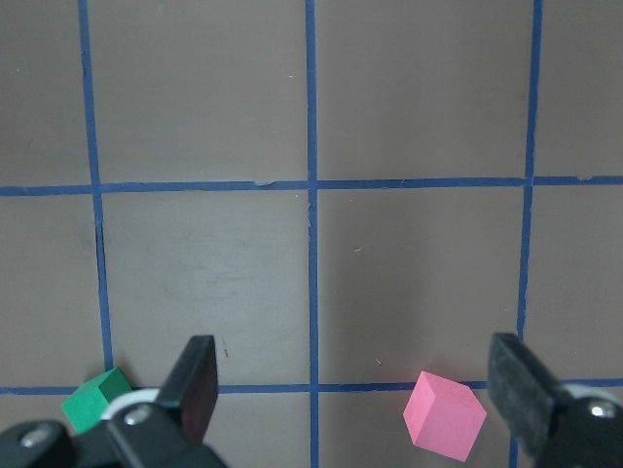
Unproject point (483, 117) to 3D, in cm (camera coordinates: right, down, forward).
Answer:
(17.6, -12.4, 49.0)

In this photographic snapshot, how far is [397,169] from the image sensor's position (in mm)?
497

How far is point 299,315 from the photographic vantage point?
1.703 feet

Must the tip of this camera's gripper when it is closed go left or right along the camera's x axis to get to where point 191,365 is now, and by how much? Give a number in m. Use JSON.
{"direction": "left", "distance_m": 0.046}

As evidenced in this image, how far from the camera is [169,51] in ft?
1.568

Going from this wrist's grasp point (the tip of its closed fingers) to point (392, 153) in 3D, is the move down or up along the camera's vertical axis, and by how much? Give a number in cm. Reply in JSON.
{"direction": "up", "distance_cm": 12.4}

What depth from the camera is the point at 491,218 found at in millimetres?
505

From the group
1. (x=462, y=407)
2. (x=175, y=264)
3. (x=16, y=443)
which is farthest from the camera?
(x=175, y=264)

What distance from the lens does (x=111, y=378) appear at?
51.0 centimetres

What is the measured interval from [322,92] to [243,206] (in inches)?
5.87

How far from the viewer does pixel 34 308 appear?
51.6 cm

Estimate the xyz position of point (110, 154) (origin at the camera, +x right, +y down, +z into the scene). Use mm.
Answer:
(-226, -84, 492)

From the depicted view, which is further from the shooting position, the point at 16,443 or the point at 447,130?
the point at 447,130

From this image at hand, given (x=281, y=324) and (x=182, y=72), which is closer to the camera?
(x=182, y=72)

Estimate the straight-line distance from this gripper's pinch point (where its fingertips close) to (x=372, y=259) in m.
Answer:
0.355

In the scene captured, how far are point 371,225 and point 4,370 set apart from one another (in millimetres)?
456

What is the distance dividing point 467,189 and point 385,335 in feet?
0.618

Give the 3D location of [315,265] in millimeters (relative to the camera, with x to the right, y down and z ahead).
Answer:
(-4, 37, 511)

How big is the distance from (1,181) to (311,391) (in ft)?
1.369

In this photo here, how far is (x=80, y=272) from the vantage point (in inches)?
20.08

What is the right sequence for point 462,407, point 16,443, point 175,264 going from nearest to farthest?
point 16,443, point 462,407, point 175,264

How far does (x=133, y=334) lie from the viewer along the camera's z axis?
521 millimetres

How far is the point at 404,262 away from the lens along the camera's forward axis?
20.13 inches

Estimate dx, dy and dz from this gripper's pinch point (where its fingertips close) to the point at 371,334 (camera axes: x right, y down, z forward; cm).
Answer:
(4.8, 7.9, 36.4)

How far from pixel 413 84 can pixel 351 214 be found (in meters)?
0.152

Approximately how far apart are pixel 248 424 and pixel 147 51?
0.432m
